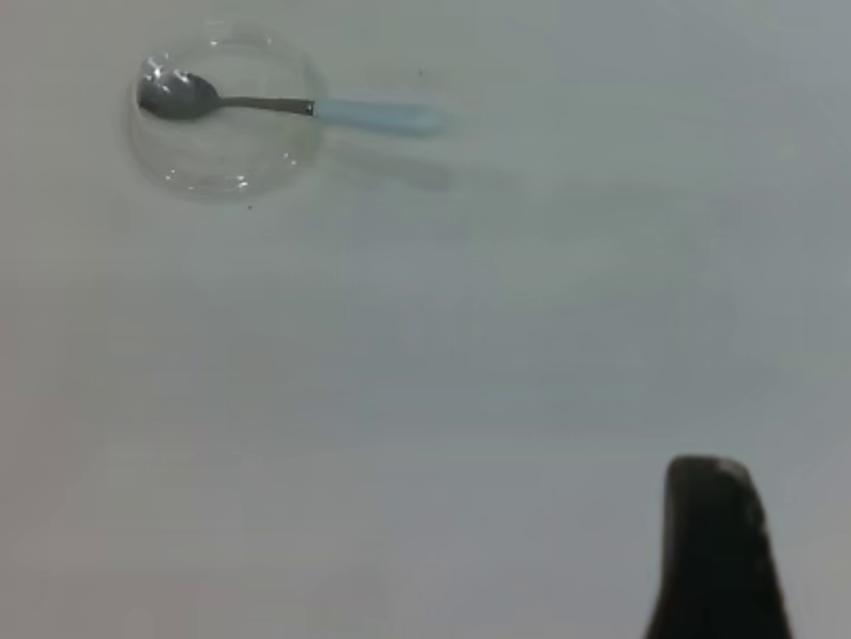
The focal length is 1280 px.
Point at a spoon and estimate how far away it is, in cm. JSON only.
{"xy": [177, 95], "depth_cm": 56.0}
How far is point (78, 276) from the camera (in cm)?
52.2
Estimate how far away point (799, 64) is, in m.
0.589
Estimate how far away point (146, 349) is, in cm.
50.6
